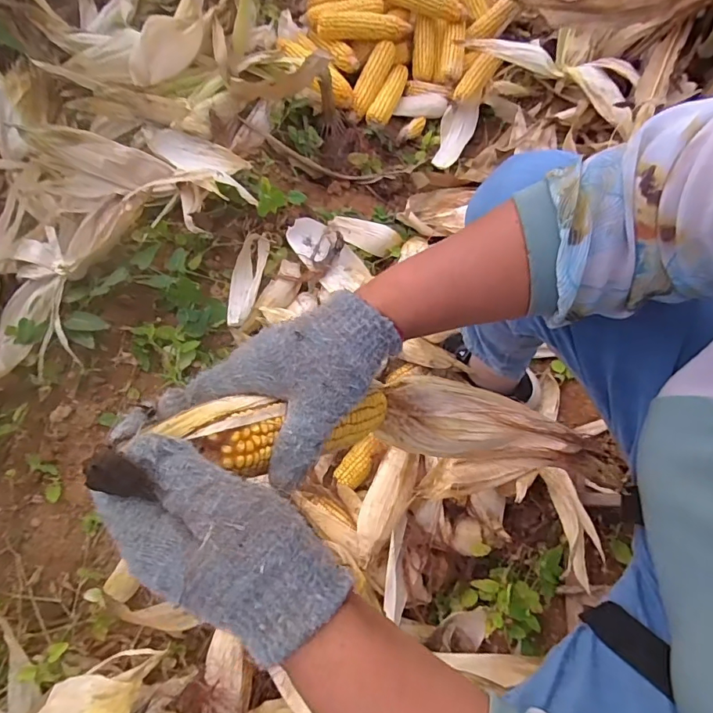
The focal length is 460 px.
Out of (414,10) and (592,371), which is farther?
(414,10)

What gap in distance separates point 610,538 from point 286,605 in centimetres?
61.4

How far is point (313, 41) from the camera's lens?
3.517 ft

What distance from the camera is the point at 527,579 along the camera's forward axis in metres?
0.659

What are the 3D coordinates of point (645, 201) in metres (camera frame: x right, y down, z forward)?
(0.174, -0.094, 0.275)

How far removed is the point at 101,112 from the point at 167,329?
0.510 m

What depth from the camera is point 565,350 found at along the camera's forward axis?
0.436 m

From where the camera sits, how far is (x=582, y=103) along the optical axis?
0.905m

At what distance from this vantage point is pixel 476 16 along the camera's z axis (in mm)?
1100

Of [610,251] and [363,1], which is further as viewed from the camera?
[363,1]

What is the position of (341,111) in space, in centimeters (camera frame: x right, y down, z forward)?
(-3.2, -53.6, 101.3)

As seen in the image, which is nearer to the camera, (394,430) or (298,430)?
(298,430)

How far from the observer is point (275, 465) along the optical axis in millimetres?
281

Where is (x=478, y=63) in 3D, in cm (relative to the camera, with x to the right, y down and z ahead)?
(27.9, -66.7, 104.9)

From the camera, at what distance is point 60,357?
799 millimetres

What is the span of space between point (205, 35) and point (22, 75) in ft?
1.289

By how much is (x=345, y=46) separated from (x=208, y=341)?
74.7 centimetres

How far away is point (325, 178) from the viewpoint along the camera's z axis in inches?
38.58

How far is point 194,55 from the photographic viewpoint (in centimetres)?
100.3

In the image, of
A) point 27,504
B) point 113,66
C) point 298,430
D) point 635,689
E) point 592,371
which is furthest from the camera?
point 113,66

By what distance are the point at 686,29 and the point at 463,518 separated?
100.3 centimetres

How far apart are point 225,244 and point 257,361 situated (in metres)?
0.634

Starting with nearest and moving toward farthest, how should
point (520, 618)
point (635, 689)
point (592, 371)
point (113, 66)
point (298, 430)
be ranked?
point (298, 430)
point (635, 689)
point (592, 371)
point (520, 618)
point (113, 66)
